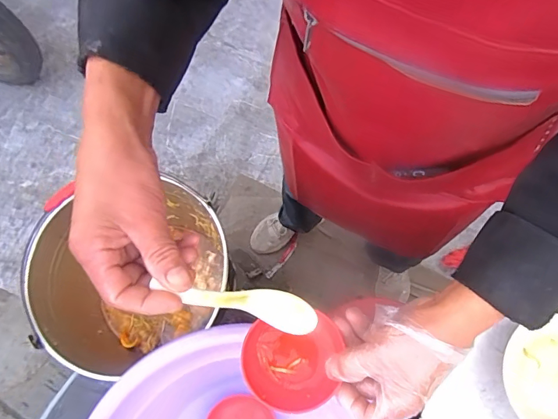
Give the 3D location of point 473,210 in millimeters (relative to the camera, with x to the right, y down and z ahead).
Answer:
(300, 4, 658)

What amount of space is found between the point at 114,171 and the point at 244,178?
45.30 inches

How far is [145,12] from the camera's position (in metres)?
0.351

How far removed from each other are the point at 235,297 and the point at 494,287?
19.9cm

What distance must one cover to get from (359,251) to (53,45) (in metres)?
1.275

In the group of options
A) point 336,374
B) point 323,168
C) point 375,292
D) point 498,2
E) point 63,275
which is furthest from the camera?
point 375,292

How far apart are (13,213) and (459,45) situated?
1550 millimetres

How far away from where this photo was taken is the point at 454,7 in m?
0.234

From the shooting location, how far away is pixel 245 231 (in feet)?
4.465

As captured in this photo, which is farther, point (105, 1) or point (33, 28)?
point (33, 28)

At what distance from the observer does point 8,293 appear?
1.353 m

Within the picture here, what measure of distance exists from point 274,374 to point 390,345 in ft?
0.395

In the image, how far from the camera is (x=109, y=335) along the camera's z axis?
32.81 inches

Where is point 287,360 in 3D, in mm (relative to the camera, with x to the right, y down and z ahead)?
(9, 141, 386)

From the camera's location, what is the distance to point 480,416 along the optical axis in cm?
50.8

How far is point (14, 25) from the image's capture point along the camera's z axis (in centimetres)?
133.0

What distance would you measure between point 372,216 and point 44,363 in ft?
3.754

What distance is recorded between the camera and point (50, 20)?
63.84 inches

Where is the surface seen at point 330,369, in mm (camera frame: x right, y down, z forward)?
(46, 140, 360)

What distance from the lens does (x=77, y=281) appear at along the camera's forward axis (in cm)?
81.8

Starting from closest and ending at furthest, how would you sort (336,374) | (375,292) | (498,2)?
(498,2) → (336,374) → (375,292)

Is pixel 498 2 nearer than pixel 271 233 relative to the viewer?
Yes

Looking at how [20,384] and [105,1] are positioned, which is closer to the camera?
[105,1]
